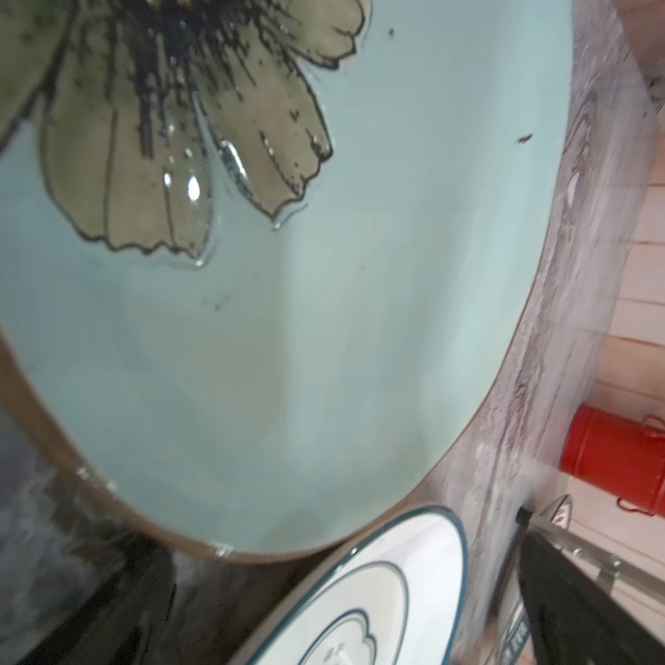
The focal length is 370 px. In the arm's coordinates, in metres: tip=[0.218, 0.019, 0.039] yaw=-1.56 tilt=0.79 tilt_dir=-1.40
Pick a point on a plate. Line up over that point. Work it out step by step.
Plate: at (227, 220)
Spot straight below the gripper: (309, 530)
Offset right in the image ≈ -0.005 m
Offset up in the image ≈ 0.075 m
Image right, in the arm's axes = (cos(yaw), sin(yaw)) = (cos(-1.56), sin(-1.56)) = (0.011, -1.000)
Image up, in the arm's axes = (-sin(yaw), cos(yaw)) = (1.000, 0.011)
Move = offset right × image right + offset up × image up = -0.005 × (0.011, -1.000) + 0.075 × (1.000, 0.011) = (0.075, 0.006) m
Goal = tip + move = (0.218, 0.019) + (0.075, 0.006) = (0.293, 0.025) m
Distance to move = √(0.075² + 0.006²) = 0.075 m
Lined up before moving (within 0.02 m)? 0.075 ≥ 0.02, so no
